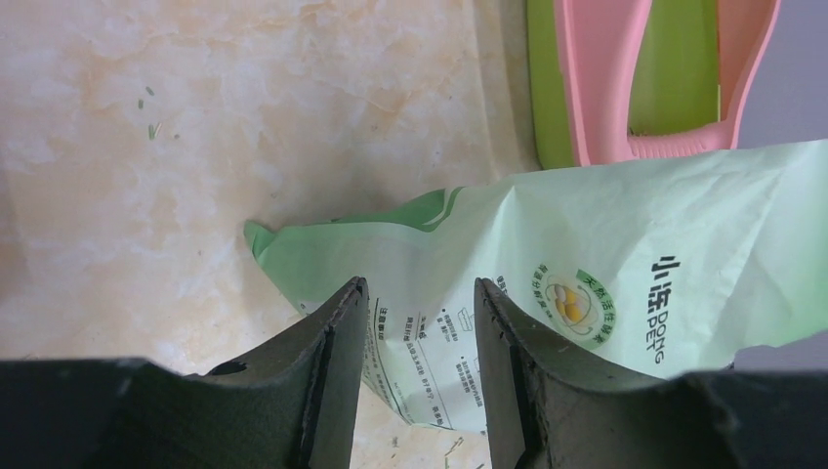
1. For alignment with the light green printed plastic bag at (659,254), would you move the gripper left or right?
Pretty sure it's right.
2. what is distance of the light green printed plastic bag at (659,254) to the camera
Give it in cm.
19.9 centimetres or so.
